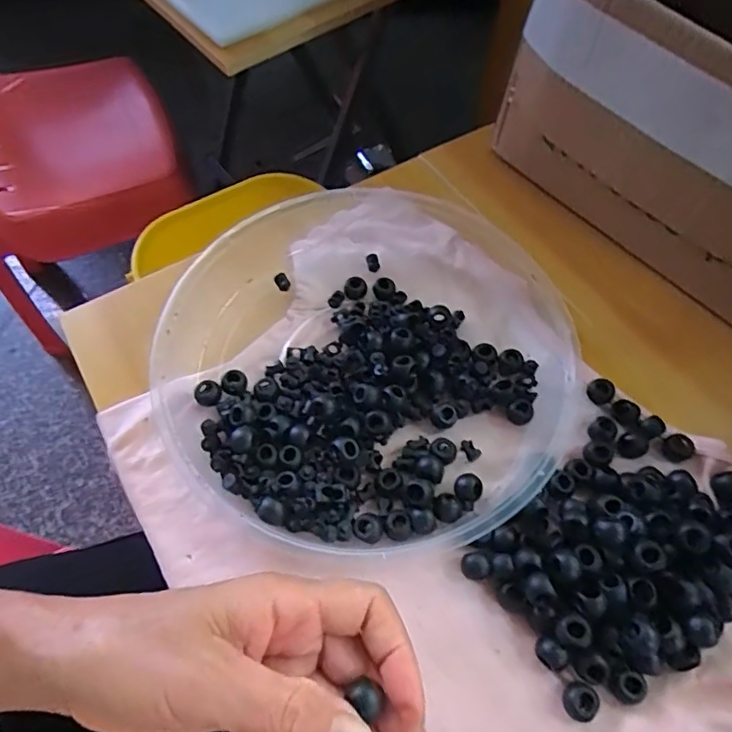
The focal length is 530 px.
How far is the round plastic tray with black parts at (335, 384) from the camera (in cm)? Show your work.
Opposite edges: (150, 365), (579, 365)
Physical size ~ 25.7 cm
Size in pixels = 579 - 150 = 429 px
Distance from the camera = focal length * physical size / size in pixels = 530 * 25.7 / 429 = 31.8 cm
